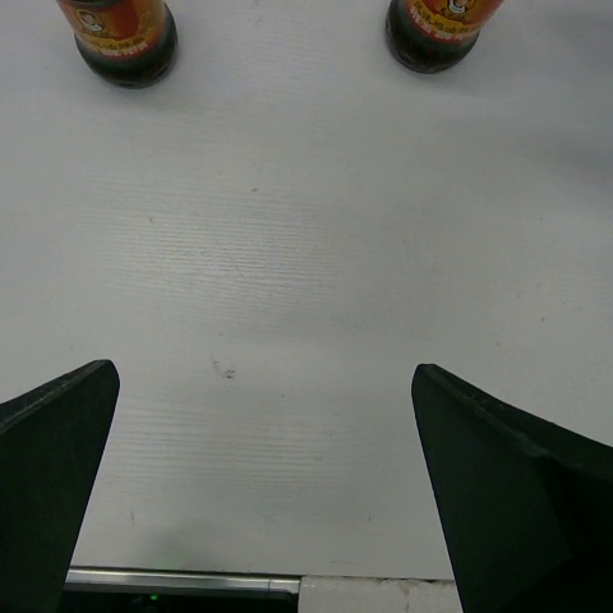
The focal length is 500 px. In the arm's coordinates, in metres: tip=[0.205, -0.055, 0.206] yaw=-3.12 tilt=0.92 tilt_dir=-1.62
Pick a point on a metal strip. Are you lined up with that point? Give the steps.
Metal strip: at (82, 580)
Spot straight below the gripper: (248, 349)
Error right in the picture ≈ -0.112 m
Error up in the picture ≈ -0.159 m
Picture right, in the arm's axes = (cos(yaw), sin(yaw)) = (cos(-3.12), sin(-3.12)) = (-1.000, -0.022)
Picture up, in the arm's axes = (-sin(yaw), cos(yaw)) = (0.022, -1.000)
Move = error right * picture right + error up * picture up = -0.112 * (-1.000, -0.022) + (-0.159) * (0.022, -1.000) = (0.109, 0.161) m
Target = tip + move = (0.205, -0.055) + (0.109, 0.161) = (0.314, 0.106) m
Distance to move = sqrt(0.109^2 + 0.161^2) = 0.194 m
Lined up (within 0.02 m)? 0.194 >= 0.02, so no
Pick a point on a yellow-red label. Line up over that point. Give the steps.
Yellow-red label: at (116, 28)
Spot straight below the gripper: (248, 349)
Error right in the picture ≈ -0.075 m
Error up in the picture ≈ 0.178 m
Picture right, in the arm's axes = (cos(yaw), sin(yaw)) = (cos(-3.12), sin(-3.12)) = (-1.000, -0.022)
Picture up, in the arm's axes = (-sin(yaw), cos(yaw)) = (0.022, -1.000)
Move = error right * picture right + error up * picture up = -0.075 * (-1.000, -0.022) + 0.178 * (0.022, -1.000) = (0.079, -0.176) m
Target = tip + move = (0.205, -0.055) + (0.079, -0.176) = (0.284, -0.231) m
Distance to move = sqrt(0.079^2 + (-0.176)^2) = 0.193 m
Lined up to begin with (within 0.02 m)? 0.193 >= 0.02, so no
